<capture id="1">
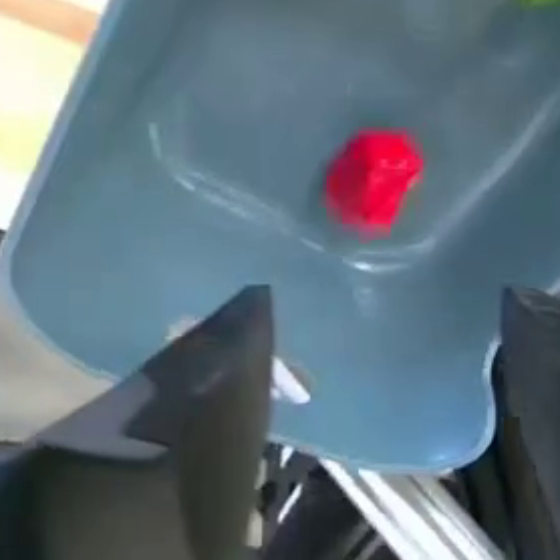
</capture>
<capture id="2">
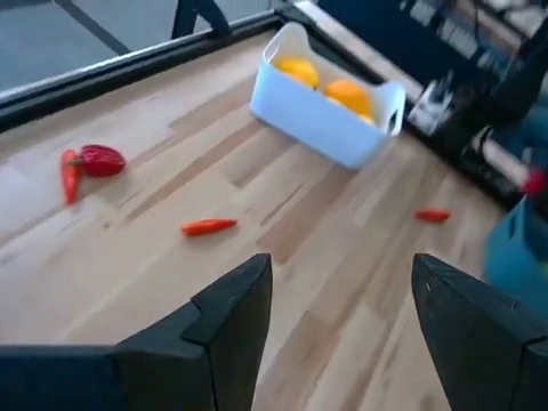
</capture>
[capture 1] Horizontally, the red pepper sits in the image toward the right.
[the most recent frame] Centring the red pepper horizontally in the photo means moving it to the right.
